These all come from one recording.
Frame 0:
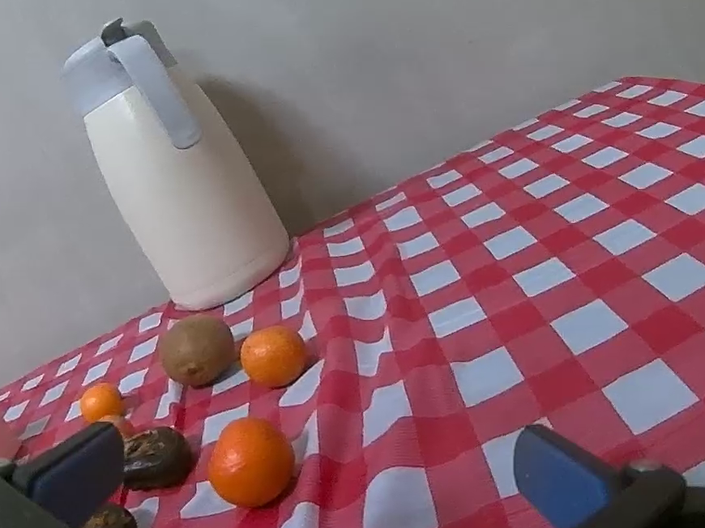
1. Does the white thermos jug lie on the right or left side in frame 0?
Left
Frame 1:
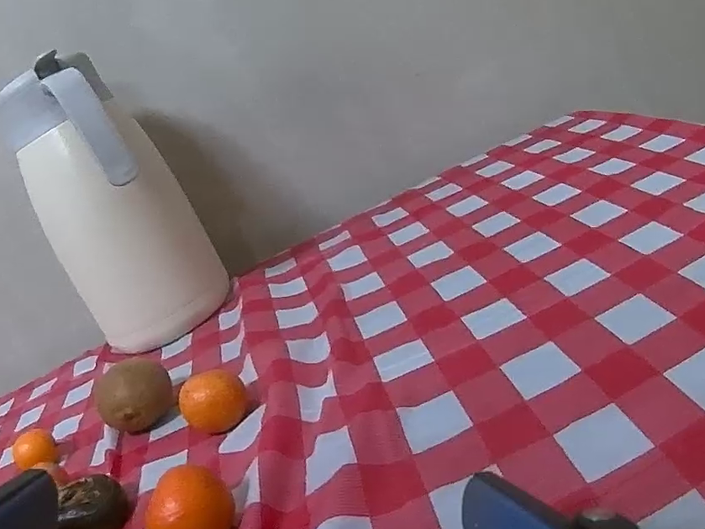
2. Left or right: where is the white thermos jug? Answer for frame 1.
Left
